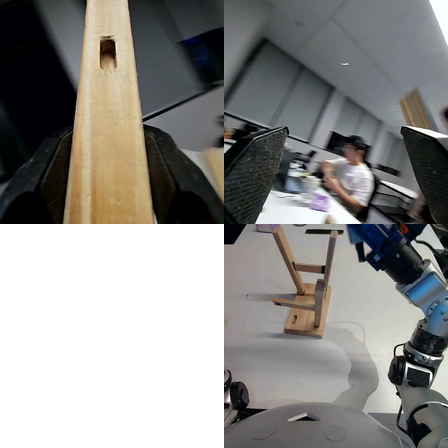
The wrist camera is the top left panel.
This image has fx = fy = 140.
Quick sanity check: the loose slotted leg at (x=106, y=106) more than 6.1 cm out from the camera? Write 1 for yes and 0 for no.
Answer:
1
